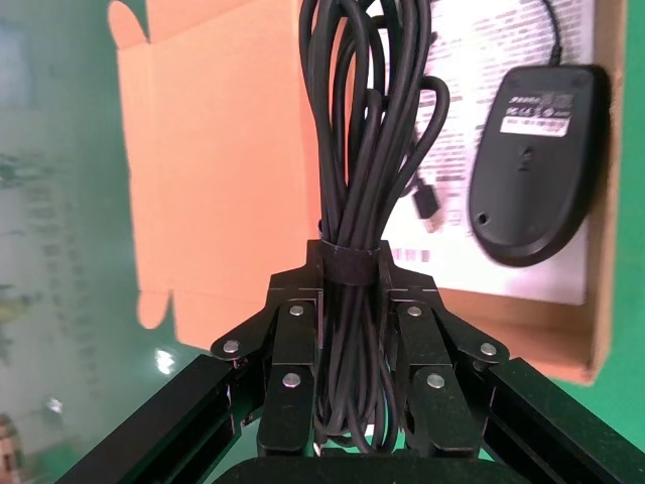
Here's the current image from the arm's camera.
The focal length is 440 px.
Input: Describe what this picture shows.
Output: A black gripper holds a bundled black cable above an open cardboard box that has an upside-down black computer mouse and a printed sheet of paper in it, all on a green surface.
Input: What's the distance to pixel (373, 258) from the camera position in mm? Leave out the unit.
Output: 146
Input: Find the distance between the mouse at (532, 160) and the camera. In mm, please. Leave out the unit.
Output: 232
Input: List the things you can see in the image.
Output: A black gripper, a bundle of black cable, an open cardboard box, a computer mouse, a sheet of printed paper and a green surface are in view.
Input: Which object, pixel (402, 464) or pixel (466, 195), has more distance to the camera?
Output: pixel (466, 195)
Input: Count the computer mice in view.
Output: There is one computer mouse.
